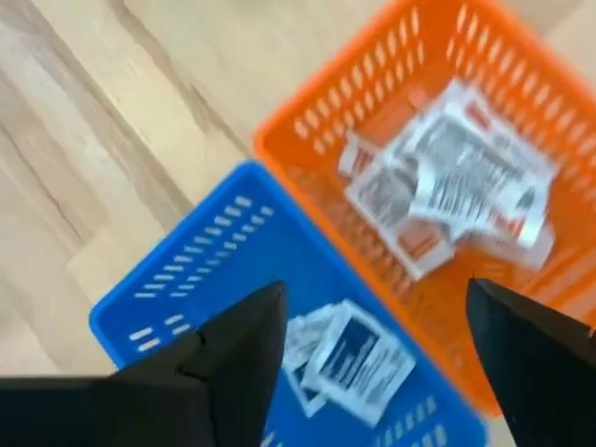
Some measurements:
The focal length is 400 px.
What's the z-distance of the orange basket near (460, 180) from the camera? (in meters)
0.183 m.
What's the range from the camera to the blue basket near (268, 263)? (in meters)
0.232 m.
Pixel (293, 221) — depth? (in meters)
0.228 m.
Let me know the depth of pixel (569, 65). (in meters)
0.190 m.
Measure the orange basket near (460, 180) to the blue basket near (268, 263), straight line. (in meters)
0.113 m.
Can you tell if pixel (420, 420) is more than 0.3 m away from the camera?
No.
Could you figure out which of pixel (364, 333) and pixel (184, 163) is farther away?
Pixel (184, 163).
